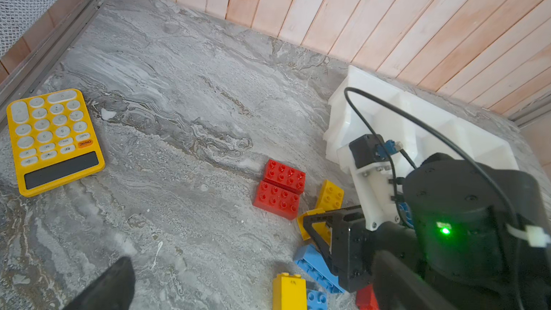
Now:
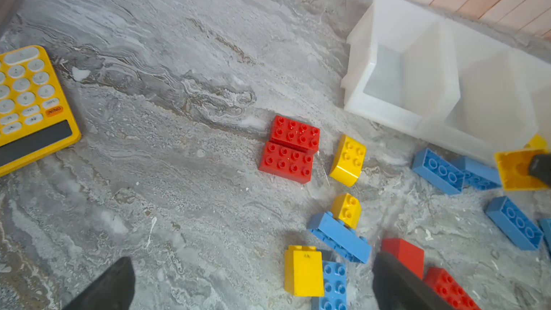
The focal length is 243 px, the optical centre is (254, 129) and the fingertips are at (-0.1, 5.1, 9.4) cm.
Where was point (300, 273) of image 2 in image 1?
[287, 297]
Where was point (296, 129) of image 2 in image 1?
[285, 172]
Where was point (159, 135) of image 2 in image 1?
[170, 170]
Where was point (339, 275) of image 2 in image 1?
[321, 303]
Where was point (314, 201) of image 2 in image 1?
[299, 236]
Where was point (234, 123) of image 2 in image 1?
[233, 164]
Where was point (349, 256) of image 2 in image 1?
[330, 287]
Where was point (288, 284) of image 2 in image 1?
[276, 309]
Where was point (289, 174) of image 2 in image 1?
[279, 211]
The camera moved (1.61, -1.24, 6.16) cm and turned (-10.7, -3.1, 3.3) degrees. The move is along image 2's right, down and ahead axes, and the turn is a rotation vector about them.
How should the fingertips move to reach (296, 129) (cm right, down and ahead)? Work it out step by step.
Match in image 1: (285, 172)
Lens distortion: small
With the camera's turn undone = (285, 172) rotated by (10.7, 3.1, -3.3) degrees = (299, 124)
Shift in y = 124 - 129 = -5 px, too small to triangulate
Depth by eye: about 32.2 cm
Right of the camera = (x - centre x) * depth / focal length = (296 - 254) * 32.2 / 243 = 5.6 cm
Down from the camera = (y - centre y) * depth / focal length = (129 - 129) * 32.2 / 243 = 0.0 cm
Offset = (right, down, depth) - fingertips = (5.6, 0.0, 32.2) - (-0.1, 5.1, 9.4) = (5.7, -5.1, 22.8) cm
If I closed now, would that point be between the fingertips? no
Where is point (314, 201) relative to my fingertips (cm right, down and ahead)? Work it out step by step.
Match in image 1: (299, 236)
Lens distortion: small, but non-square pixels can throw off triangulation
Depth by eye: about 31.1 cm
Right of the camera: about 7.7 cm
Down from the camera: about 8.6 cm
Offset = (right, down, depth) - fingertips = (7.7, 8.6, 31.1) - (-0.1, 5.1, 9.4) = (7.8, 3.5, 21.7) cm
If I closed now, would that point be between the fingertips? no
